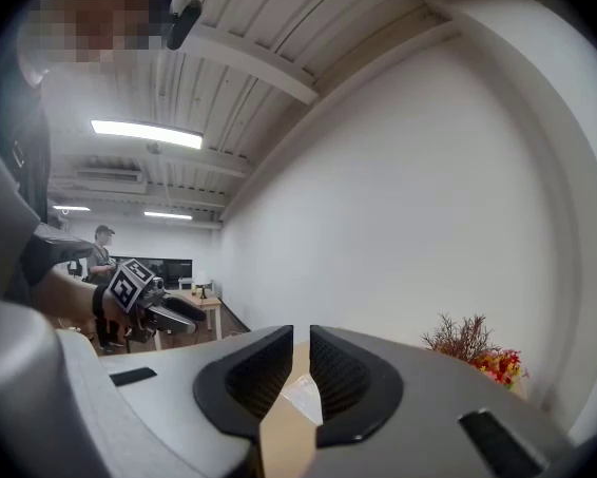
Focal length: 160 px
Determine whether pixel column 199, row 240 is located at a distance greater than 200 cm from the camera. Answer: yes
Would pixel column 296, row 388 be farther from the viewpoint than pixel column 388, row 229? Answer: no
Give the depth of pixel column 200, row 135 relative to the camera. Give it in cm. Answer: about 126.4 cm
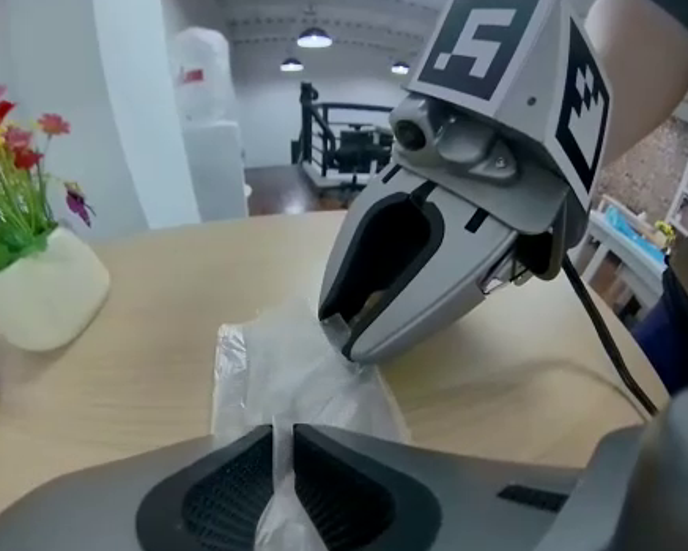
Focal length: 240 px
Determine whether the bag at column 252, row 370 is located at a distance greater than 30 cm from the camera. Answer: no
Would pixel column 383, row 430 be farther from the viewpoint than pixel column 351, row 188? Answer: no
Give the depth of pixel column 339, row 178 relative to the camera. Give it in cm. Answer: about 250.7 cm
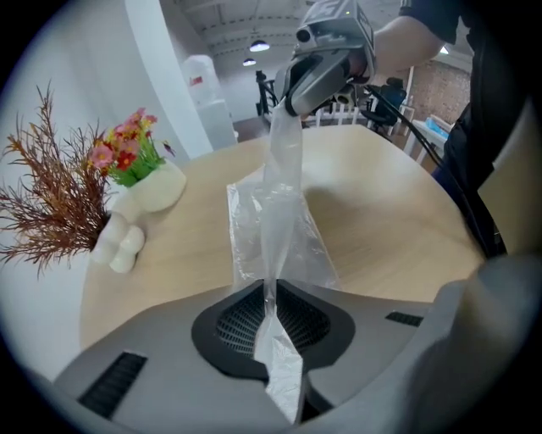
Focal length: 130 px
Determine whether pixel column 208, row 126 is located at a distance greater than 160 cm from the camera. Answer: no
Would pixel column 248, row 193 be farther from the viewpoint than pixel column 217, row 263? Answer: yes
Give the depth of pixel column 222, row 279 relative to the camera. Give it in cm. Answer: about 13.6 cm
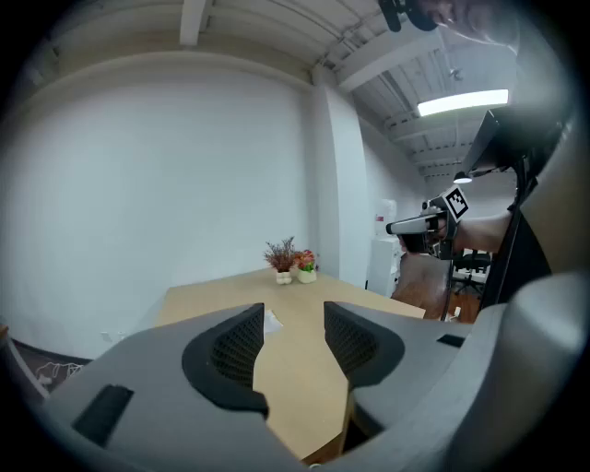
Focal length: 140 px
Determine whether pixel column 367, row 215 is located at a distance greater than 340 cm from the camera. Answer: no
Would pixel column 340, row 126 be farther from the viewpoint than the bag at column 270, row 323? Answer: yes
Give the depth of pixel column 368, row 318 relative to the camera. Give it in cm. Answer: about 7.1 cm
